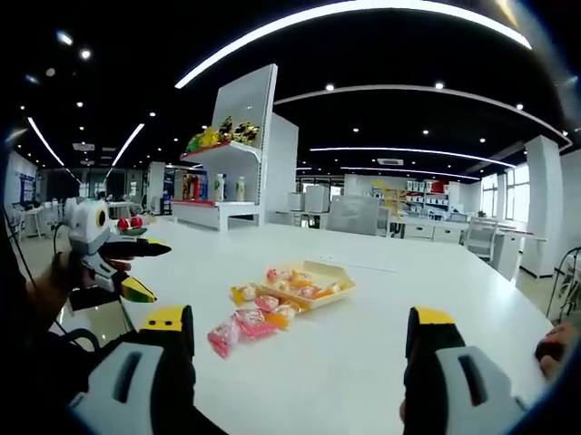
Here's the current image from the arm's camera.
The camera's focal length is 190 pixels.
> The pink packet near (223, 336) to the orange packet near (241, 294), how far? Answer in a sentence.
Between the pink packet near (223, 336) and the orange packet near (241, 294), the distance is 5.3 inches.
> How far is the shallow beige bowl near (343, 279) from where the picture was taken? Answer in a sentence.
The estimated depth of the shallow beige bowl near (343, 279) from the camera is 17.0 inches.
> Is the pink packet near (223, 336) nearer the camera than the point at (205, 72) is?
yes
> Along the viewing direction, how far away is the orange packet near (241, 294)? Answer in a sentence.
The estimated depth of the orange packet near (241, 294) from the camera is 13.5 inches.
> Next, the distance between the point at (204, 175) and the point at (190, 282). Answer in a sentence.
The direct distance between the point at (204, 175) and the point at (190, 282) works out to 42.0 inches.
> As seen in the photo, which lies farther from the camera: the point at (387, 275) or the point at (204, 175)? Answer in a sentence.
Between the point at (387, 275) and the point at (204, 175), the more distant from the lens is the point at (204, 175).
